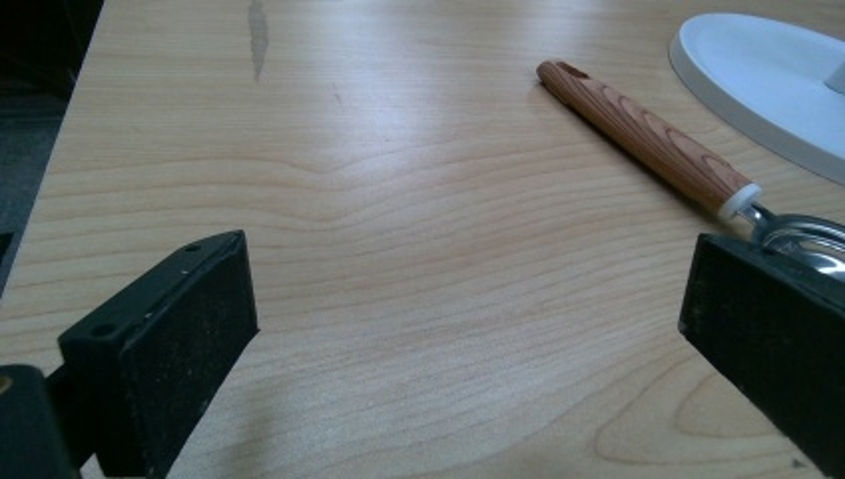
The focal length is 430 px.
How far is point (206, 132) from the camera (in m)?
0.170
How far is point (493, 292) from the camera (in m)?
0.142
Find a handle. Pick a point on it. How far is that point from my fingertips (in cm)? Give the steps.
Where the fingertips would meet: pixel (461, 247), depth ≈ 11.2 cm
Handle: pixel (684, 164), depth ≈ 18.3 cm
Forward = object depth - fingertip depth = 18.3 - 11.2 = 7.1 cm
Right of the fingertips ≈ 10.1 cm
Down from the fingertips ≈ -3.4 cm
Total distance = sqrt(forward^2 + right^2 + down^2) = sqrt(7.1^2 + 10.1^2 + (-3.4)^2) = 12.8 cm
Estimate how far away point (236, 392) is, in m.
0.110
